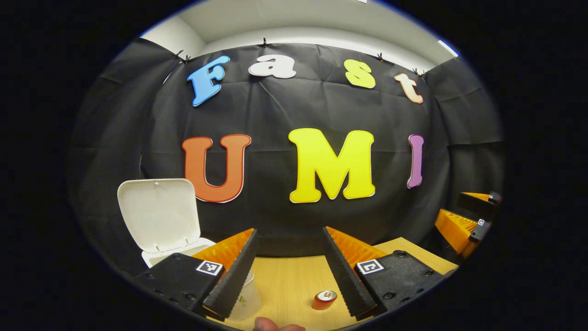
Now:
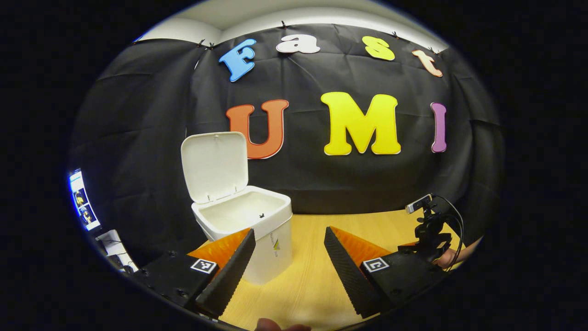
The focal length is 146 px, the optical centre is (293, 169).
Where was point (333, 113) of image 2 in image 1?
[302, 154]
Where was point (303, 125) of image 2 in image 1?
[267, 166]
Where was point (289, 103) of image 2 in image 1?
[251, 140]
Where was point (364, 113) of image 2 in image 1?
[336, 153]
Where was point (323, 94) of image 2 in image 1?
[291, 130]
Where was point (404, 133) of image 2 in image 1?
[378, 173]
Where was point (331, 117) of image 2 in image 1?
[299, 159]
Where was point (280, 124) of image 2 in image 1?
[240, 164]
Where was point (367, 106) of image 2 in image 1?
[340, 145]
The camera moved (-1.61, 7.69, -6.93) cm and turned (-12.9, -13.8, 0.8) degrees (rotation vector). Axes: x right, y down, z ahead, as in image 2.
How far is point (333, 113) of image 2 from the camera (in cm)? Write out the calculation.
Same point in image 1: (302, 154)
Lens distortion: too large to triangulate
Estimated depth ≈ 54.0 cm
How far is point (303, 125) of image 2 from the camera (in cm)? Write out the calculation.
Same point in image 1: (267, 166)
Lens distortion: too large to triangulate
Estimated depth ≈ 58.3 cm
